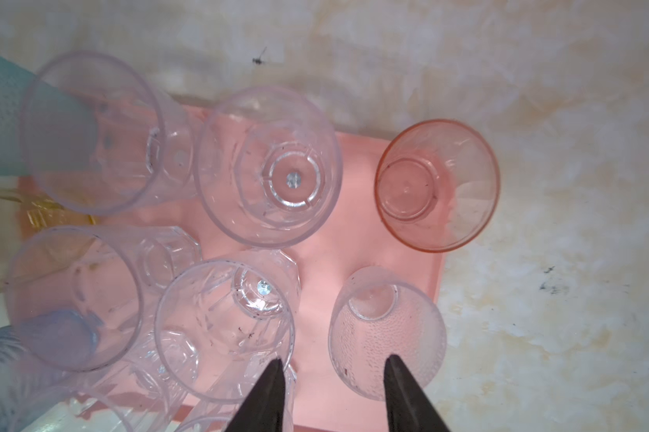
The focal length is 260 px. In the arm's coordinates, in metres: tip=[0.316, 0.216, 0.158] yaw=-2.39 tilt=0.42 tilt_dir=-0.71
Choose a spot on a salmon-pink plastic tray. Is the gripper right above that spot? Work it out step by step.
Salmon-pink plastic tray: pixel (340, 422)
Where the gripper would land: (338, 271)
Offset right in the picture ≈ 0.002 m
Offset up in the picture ≈ -0.139 m
Picture right, in the arm's axes = (cos(yaw), sin(yaw)) = (cos(-2.39), sin(-2.39)) = (-0.731, -0.683)
Picture up, in the arm's axes = (-sin(yaw), cos(yaw)) = (0.683, -0.731)
Move = offset right × picture right + offset up × picture up = 0.002 × (-0.731, -0.683) + (-0.139) × (0.683, -0.731) = (-0.096, 0.100) m
Target = tip + move = (0.316, 0.216) + (-0.096, 0.100) = (0.220, 0.316) m
Distance to move = √((-0.096)² + 0.100²) = 0.139 m
Lined up (within 0.02 m)? 0.139 ≥ 0.02, so no
